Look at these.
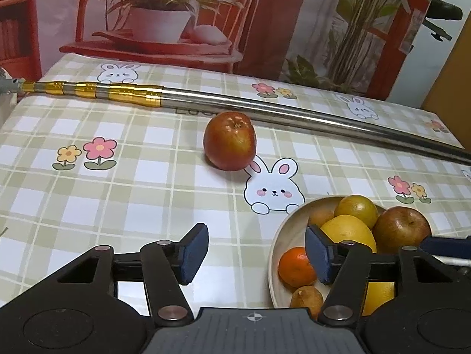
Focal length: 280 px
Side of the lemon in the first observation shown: right.
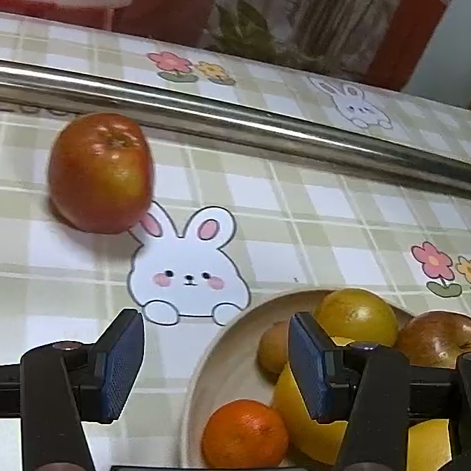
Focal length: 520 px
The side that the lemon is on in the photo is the right.
